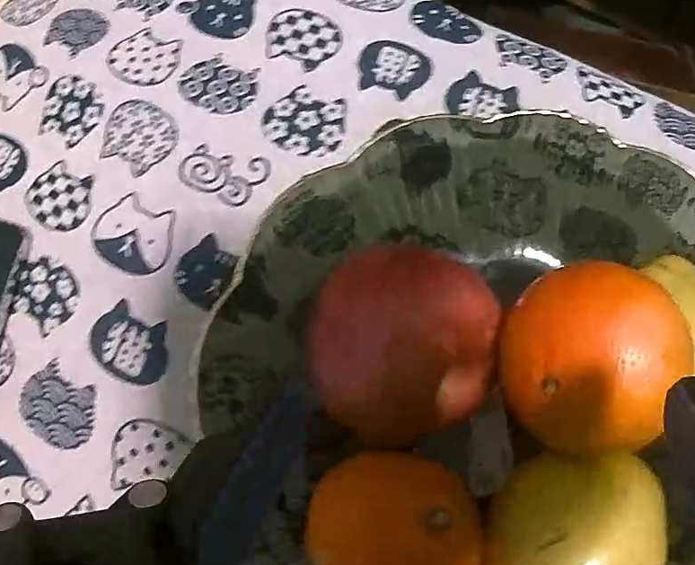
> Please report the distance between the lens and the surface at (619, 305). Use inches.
6 in
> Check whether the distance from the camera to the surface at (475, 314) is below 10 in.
yes
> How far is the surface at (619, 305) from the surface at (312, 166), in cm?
16 cm
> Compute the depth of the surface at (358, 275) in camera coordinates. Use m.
0.18 m
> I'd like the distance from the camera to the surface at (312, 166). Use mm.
260 mm
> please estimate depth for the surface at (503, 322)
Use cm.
18 cm
